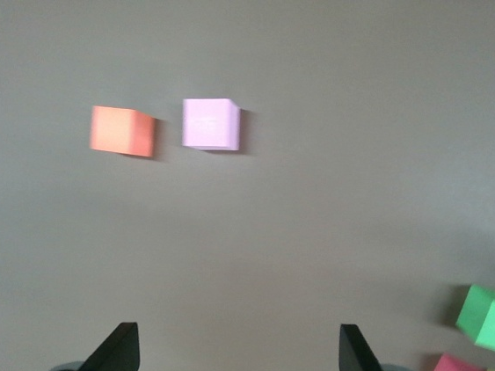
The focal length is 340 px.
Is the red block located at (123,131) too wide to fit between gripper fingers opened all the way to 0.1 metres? no
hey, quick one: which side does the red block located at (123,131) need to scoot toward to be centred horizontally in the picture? right
